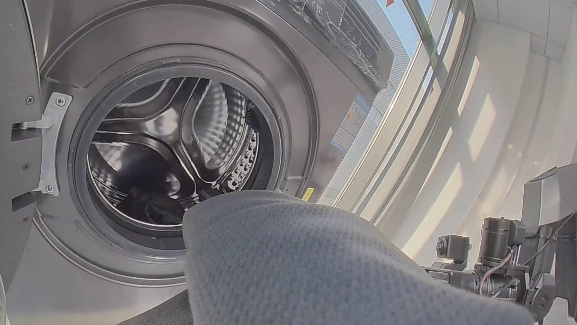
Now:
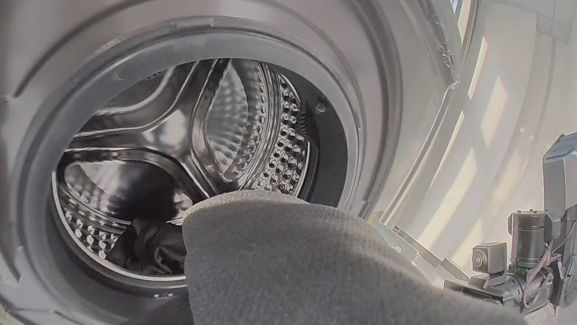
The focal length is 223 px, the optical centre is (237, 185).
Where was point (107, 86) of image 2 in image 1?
[129, 87]
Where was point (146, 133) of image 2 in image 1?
[147, 123]
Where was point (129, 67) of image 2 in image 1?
[143, 79]
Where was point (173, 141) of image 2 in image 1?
[167, 131]
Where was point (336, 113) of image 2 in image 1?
[259, 107]
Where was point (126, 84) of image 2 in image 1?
[137, 87]
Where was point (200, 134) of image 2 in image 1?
[188, 128]
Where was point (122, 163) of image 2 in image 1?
[126, 145]
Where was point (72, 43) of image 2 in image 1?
[117, 65]
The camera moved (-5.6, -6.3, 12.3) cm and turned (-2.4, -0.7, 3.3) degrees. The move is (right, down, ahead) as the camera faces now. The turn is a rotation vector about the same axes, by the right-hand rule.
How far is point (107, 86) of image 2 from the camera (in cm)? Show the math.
Same point in image 1: (129, 87)
Lens distortion: too large to triangulate
Depth by eye: about 9.6 cm
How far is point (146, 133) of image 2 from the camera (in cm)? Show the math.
Same point in image 1: (147, 123)
Lens distortion: small
Corrected for the turn = (147, 123) rotated by (2.4, 0.7, -3.3) degrees = (145, 118)
Parallax in y = 118 - 133 = -15 px
Pixels from centre = 118 - 185 = -67 px
Depth = (focal length * move down - pixels from centre * move ahead) / parallax = (223 * (-6.3) - (-67) * 12.3) / (-15) = (-1404.9 - (-824.1)) / (-15) = -580.8 / (-15) = 38.7 cm
